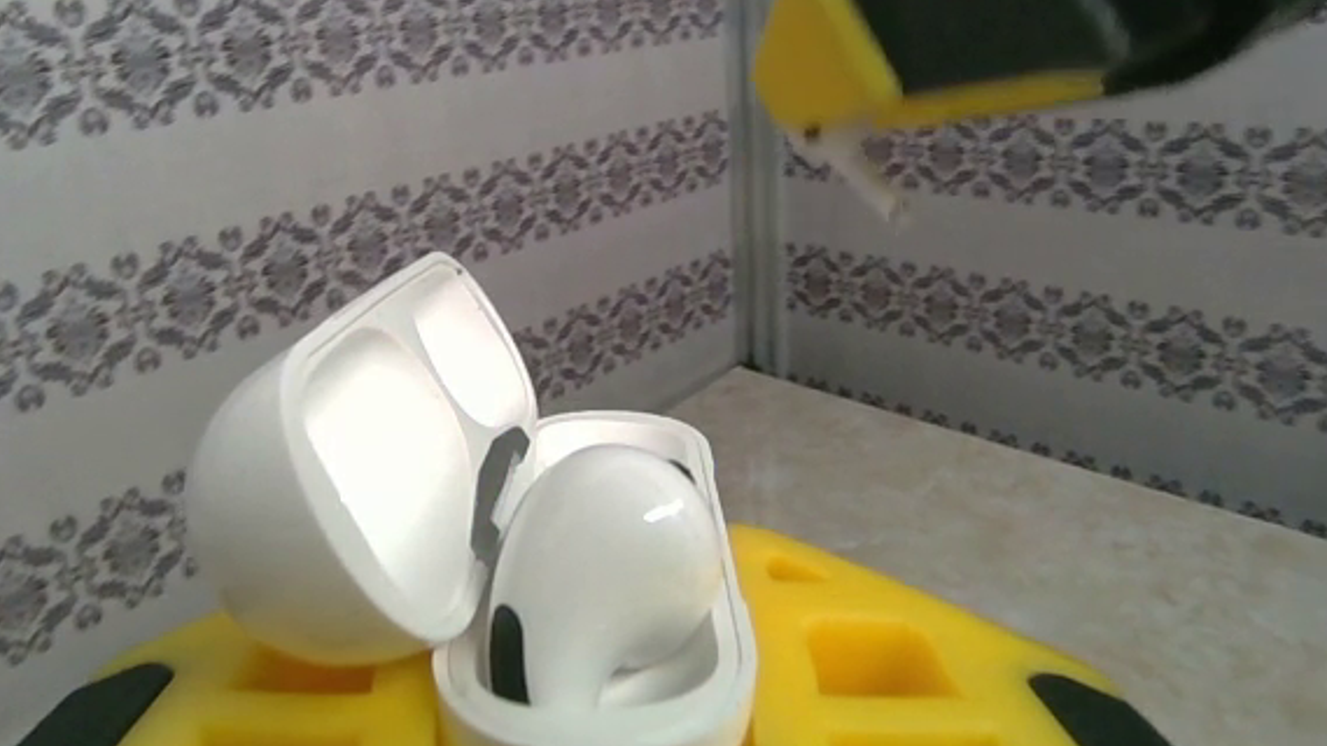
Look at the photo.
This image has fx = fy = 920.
What horizontal direction, left or right, takes the white charging case near (360, 474) to the earbud in this picture?
Answer: Right
Imagine someone sliding the lid over to the earbud. Right or left, in the image?
Answer: Right
Is the earbud too wide to fit between the fingers when they open to 4 centimetres?
Answer: No
